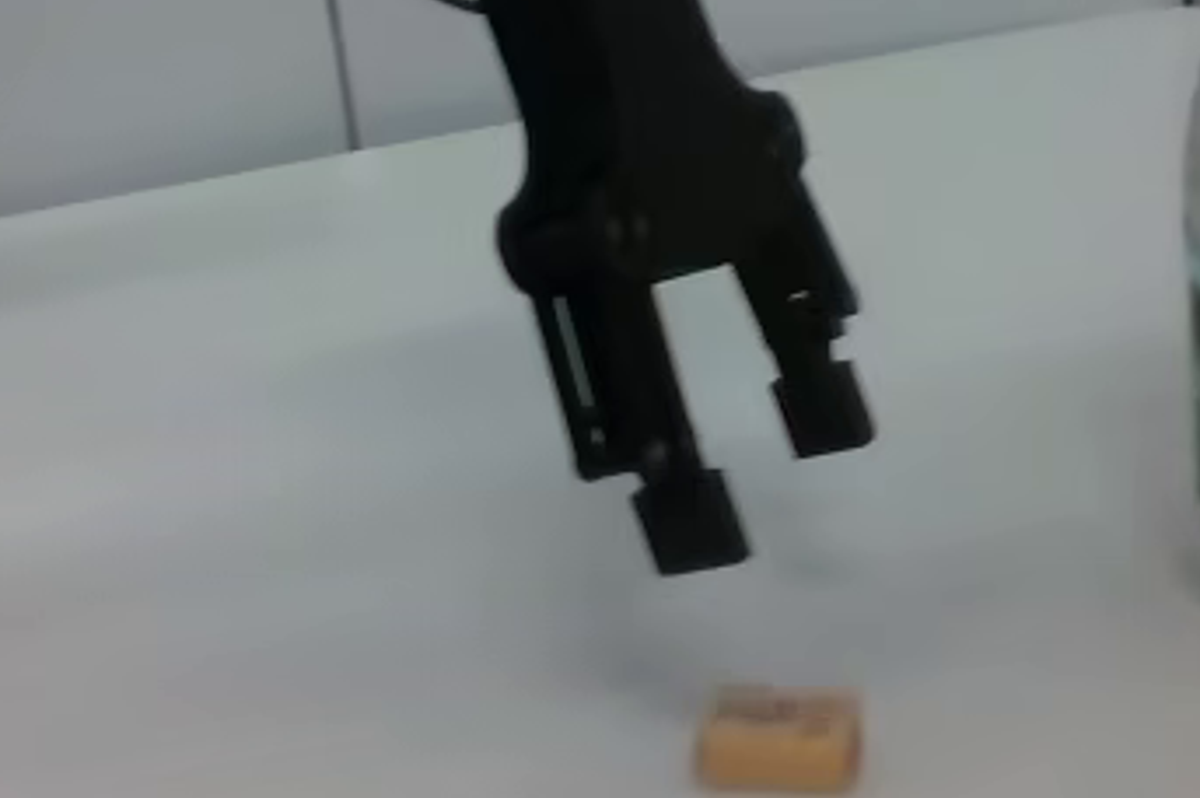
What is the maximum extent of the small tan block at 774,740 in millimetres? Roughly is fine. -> roughly 34 mm
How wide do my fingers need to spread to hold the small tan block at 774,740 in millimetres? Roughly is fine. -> roughly 21 mm
